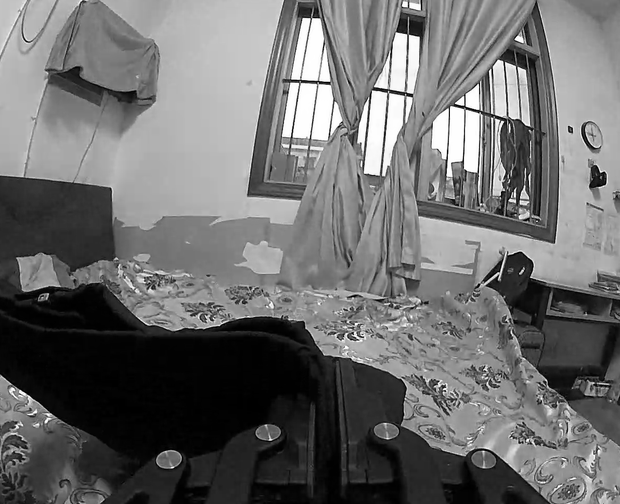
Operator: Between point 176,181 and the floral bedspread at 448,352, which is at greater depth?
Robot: Point 176,181 is more distant.
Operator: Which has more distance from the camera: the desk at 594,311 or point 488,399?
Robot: That's the desk at 594,311.
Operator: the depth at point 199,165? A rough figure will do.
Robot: Around 1.6 metres.
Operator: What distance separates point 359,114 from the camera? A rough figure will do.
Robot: I'd say 1.6 metres.
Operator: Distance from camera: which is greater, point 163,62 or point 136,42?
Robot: Point 163,62, I'd say.
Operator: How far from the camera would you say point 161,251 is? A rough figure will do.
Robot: Roughly 1.7 metres.
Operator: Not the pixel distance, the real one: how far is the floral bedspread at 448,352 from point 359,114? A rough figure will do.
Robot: Approximately 1.2 metres.
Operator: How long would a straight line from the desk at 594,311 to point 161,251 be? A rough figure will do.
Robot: It comes to 2.4 metres.
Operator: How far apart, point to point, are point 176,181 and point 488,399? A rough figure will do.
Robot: That's roughly 1.7 metres.
